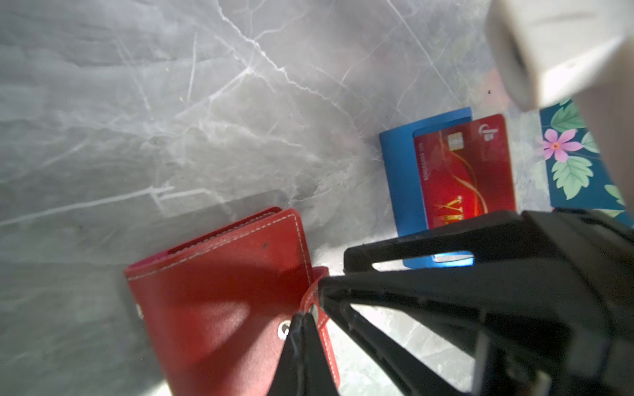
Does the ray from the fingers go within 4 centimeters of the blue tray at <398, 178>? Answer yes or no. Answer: no
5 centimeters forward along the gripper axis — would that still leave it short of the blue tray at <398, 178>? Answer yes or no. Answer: yes
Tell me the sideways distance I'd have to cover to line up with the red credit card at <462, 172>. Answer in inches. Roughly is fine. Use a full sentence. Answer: The lateral shift required before the jaws line up with the red credit card at <462, 172> is 4 inches to the right.
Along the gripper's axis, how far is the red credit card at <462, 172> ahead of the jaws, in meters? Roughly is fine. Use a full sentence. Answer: Projected onto the approach axis, the distance from the fingertips to the red credit card at <462, 172> comes to 0.08 meters.
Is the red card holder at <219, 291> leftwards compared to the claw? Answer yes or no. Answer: yes
